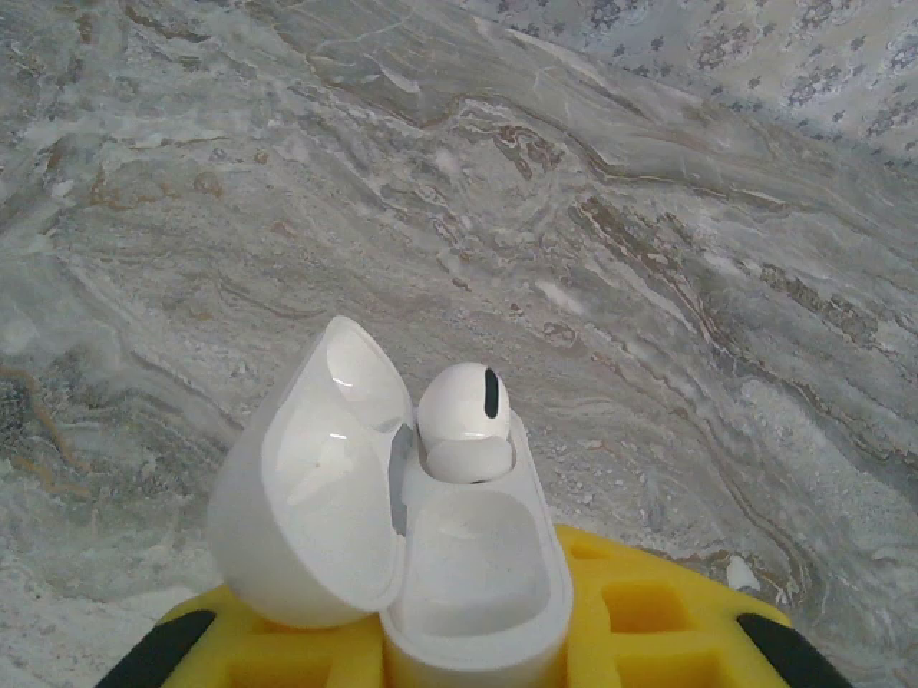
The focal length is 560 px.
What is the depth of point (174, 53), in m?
0.306
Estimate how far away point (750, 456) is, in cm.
33.5
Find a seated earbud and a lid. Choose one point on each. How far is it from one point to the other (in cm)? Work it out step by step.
Seated earbud: pixel (464, 409), depth ≈ 8.3 cm
Lid: pixel (307, 545), depth ≈ 5.6 cm
Offset across the image ≈ 1.9 cm
Depth offset = 8.3 − 5.6 = 2.7 cm
Distance = √(offset across the image² + depth offset²) = √(1.9² + 2.7²) = 3.3 cm
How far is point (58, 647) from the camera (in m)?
0.182
